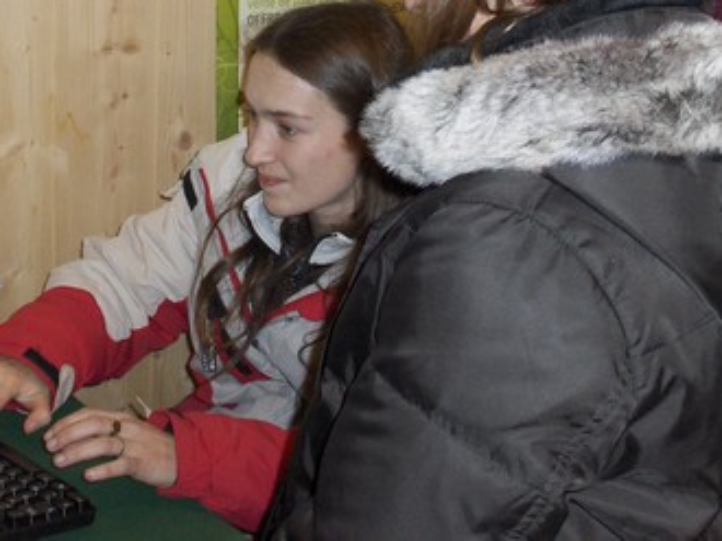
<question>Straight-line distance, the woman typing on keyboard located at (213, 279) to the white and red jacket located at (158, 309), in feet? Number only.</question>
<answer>0.3</answer>
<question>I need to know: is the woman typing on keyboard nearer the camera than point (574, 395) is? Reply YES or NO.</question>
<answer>NO</answer>
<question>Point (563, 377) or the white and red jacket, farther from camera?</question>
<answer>white and red jacket</answer>
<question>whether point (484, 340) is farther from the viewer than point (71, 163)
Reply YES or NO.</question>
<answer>NO</answer>
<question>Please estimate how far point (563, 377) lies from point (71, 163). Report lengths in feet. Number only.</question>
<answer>4.2</answer>
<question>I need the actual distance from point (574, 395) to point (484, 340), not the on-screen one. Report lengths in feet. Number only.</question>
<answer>0.3</answer>
